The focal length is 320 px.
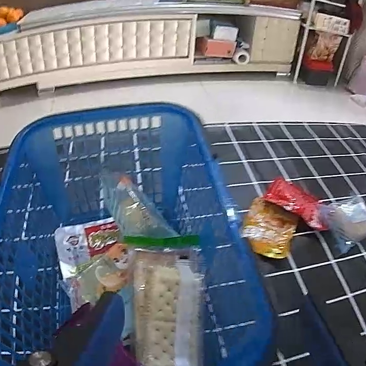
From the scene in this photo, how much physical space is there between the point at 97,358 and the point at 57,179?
0.881 feet

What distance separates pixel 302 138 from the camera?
50.4 cm

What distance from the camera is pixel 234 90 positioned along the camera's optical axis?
1560 mm

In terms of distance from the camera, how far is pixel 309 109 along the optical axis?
149.2 cm

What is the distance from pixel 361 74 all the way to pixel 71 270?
190.2cm

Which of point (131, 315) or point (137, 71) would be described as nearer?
point (131, 315)

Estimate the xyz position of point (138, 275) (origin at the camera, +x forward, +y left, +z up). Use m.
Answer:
(0.243, 0.037, -0.073)

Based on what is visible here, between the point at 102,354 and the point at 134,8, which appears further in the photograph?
the point at 134,8

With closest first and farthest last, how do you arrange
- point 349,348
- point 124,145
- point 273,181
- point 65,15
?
point 349,348 → point 124,145 → point 273,181 → point 65,15

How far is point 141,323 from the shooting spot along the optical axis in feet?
0.734

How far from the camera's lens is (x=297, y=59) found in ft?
5.433

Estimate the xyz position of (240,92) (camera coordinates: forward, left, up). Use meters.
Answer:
(1.553, -0.287, 0.467)

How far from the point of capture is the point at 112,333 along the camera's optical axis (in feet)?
0.320

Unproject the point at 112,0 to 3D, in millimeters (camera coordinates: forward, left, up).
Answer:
(1472, 394, 986)

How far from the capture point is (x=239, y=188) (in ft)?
1.344

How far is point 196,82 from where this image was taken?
1.603 m

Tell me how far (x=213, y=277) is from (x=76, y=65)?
1.504 metres

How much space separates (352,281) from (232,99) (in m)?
1.290

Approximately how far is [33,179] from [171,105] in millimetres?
153

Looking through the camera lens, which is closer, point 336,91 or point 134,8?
point 134,8

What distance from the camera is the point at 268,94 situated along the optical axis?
5.116ft

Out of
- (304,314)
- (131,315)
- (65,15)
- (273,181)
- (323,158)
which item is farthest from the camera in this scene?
(65,15)

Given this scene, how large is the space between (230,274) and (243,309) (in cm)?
2.9
